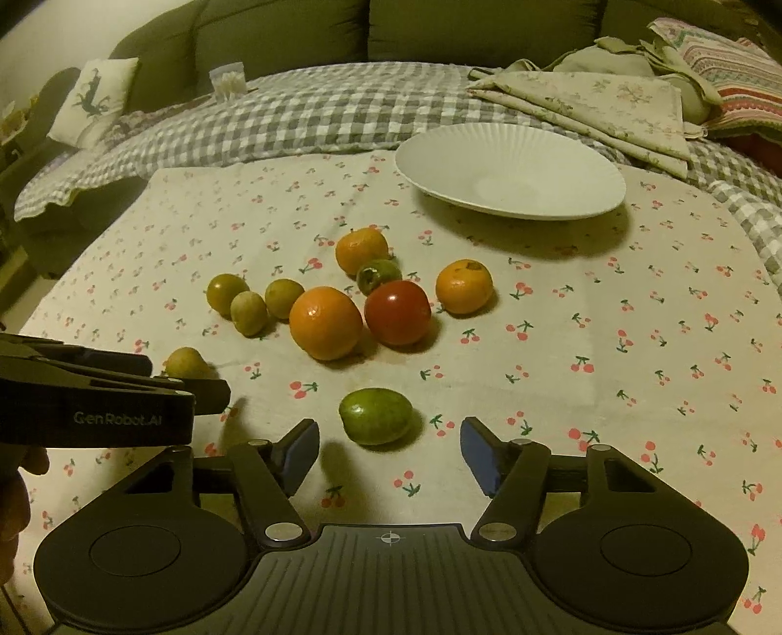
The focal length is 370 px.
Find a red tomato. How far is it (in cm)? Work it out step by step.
Location: (397, 312)
Edge pixels: (387, 282), (409, 346)
Apparent size = sqrt((409 - 387)**2 + (346 - 282)**2) = 68 px
Real size ~ 3.7 cm
Distance from the camera = focal length * real size / apparent size = 370 * 3.7 / 68 = 20.1 cm
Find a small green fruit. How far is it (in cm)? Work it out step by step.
Location: (378, 275)
Edge pixels: (356, 284), (397, 264)
Apparent size = sqrt((397 - 356)**2 + (284 - 264)**2) = 46 px
Real size ~ 2.9 cm
Distance from the camera = focal length * real size / apparent size = 370 * 2.9 / 46 = 23.3 cm
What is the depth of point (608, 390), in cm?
17.6
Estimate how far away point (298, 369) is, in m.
0.207
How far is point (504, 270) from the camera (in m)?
0.246
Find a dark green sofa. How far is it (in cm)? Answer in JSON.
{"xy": [274, 44], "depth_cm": 72.1}
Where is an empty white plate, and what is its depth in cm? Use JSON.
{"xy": [509, 170], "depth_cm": 33.5}
